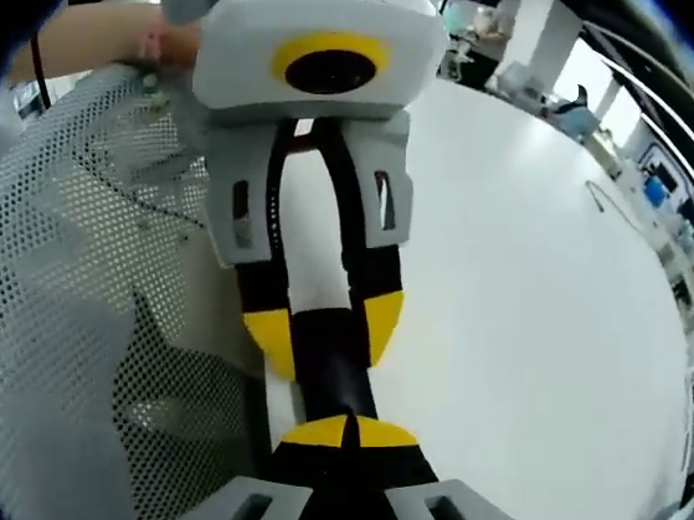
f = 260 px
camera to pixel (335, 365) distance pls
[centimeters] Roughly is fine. 12 cm
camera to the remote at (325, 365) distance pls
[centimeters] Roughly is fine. 12 cm
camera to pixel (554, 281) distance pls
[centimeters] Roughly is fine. 20 cm
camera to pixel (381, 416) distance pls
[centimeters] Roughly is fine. 12 cm
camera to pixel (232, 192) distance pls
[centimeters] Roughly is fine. 9 cm
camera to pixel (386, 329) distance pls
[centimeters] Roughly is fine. 12 cm
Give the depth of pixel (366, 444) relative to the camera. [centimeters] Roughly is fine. 7 cm
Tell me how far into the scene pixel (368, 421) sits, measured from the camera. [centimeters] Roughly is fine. 9 cm
